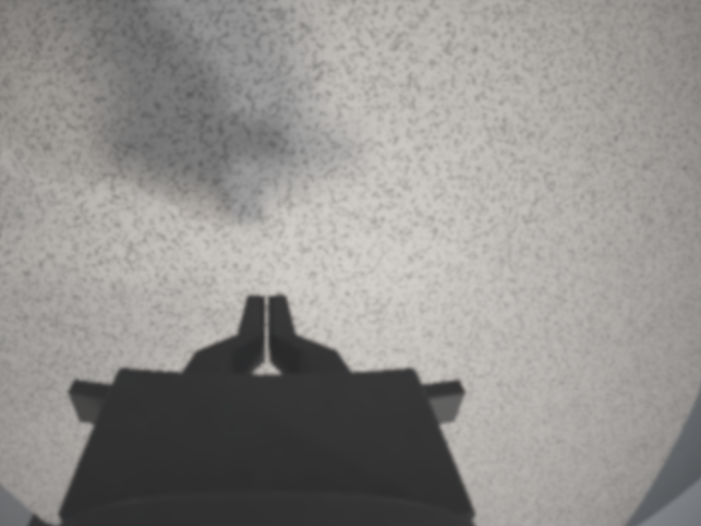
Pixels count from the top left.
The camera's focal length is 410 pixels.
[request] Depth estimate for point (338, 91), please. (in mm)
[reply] That's 148 millimeters.
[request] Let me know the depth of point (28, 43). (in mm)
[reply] Roughly 112 millimeters from the viewpoint.
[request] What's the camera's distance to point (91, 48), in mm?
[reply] Depth: 121 millimeters.
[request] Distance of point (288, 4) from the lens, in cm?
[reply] Depth: 12.9 centimeters.
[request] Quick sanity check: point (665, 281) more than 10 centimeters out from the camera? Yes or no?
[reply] yes
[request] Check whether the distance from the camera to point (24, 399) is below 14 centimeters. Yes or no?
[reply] no
